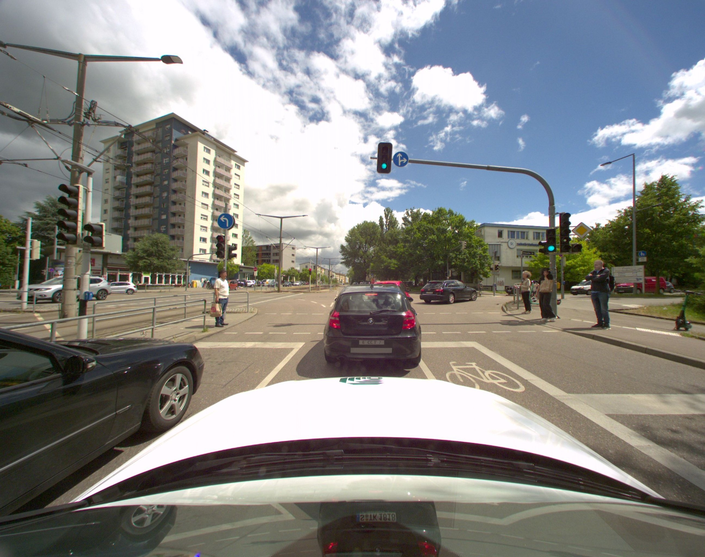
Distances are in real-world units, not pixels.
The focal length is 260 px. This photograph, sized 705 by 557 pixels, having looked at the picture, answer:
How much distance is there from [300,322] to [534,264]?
43.6m

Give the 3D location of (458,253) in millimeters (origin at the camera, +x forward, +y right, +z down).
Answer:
(34107, 13032, -2996)

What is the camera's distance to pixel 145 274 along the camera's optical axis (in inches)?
1965

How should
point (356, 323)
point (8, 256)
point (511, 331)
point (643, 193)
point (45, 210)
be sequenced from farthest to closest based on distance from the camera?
1. point (45, 210)
2. point (8, 256)
3. point (643, 193)
4. point (511, 331)
5. point (356, 323)

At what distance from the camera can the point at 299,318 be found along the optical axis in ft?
33.2

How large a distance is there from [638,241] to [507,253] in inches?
915

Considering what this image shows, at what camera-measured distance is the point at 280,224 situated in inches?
1317

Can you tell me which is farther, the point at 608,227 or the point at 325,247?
the point at 325,247

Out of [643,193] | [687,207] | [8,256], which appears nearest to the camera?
[687,207]

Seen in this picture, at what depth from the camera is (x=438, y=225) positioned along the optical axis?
43239 millimetres

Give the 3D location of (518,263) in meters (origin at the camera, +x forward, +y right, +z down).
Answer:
(42.42, 25.91, -2.17)

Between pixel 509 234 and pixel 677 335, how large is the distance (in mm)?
39959

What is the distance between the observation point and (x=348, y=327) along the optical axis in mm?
4258

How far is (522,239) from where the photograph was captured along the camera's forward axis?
140 ft

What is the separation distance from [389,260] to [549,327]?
37540mm

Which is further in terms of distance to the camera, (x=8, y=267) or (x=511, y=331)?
(x=8, y=267)

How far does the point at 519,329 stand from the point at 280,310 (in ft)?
32.3

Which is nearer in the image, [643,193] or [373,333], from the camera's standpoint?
[373,333]

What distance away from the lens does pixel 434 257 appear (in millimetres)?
39899

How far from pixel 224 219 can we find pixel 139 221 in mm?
75640

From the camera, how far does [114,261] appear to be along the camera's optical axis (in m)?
45.7

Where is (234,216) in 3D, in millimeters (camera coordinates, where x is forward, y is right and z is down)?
(9724, -4547, -2183)

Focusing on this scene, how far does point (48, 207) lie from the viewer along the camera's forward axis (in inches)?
2089
